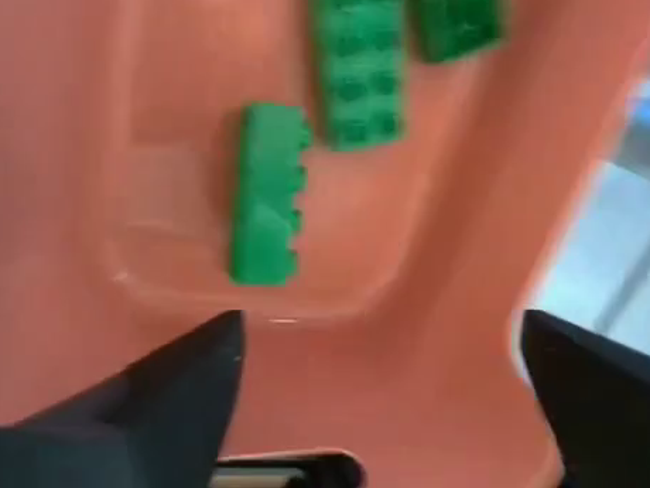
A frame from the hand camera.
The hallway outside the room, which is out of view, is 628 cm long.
1. Estimate the distance between the camera and pixel x=421, y=379. No need to be exact. Spell it out.
nineteen centimetres
2. Depth reading at pixel x=476, y=239? No need to be exact. Spell it out.
twenty centimetres
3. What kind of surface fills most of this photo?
It is a smooth, orange-red surface that looks like plastic, with a recessed area.
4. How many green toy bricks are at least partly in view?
There are three green toy bricks at least partly in view.
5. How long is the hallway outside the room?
The hallway is 628 cm long.
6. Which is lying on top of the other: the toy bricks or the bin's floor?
The toy bricks
